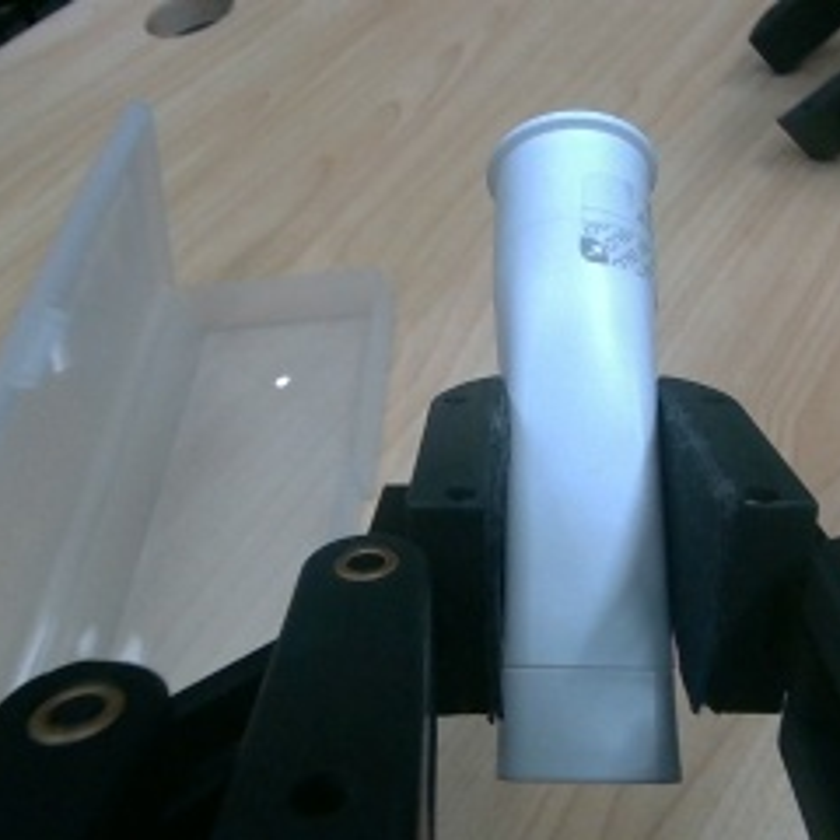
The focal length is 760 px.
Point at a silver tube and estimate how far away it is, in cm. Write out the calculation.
Location: (579, 435)
Opposite edges: (512, 449), (655, 447)
Apparent span = √((655 − 512)² + (449 − 447)²) = 143 px
Physical span ≈ 1.8 cm
Depth = focal length × physical span ÷ apparent span = 760 × 1.8 ÷ 143 = 9.6 cm
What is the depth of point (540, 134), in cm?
12.2
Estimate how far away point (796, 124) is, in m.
0.260
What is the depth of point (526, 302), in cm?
10.7
